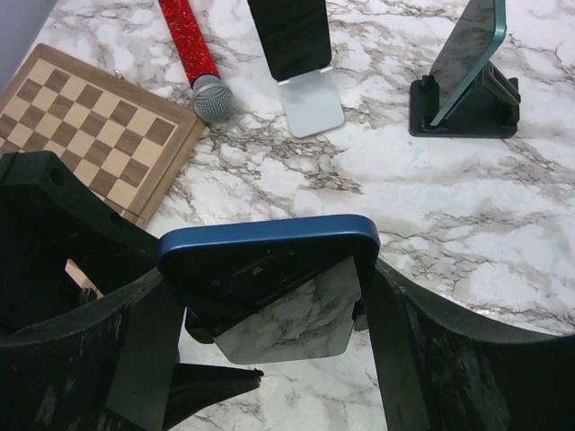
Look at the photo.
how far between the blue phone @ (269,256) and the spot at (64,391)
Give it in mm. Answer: 62 mm.
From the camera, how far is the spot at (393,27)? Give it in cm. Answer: 44.6 cm.
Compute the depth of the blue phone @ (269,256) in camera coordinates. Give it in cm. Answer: 11.2 cm.
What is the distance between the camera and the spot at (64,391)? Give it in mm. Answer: 68 mm.
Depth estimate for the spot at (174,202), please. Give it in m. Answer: 0.441 m.
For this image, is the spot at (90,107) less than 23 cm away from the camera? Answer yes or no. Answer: No.
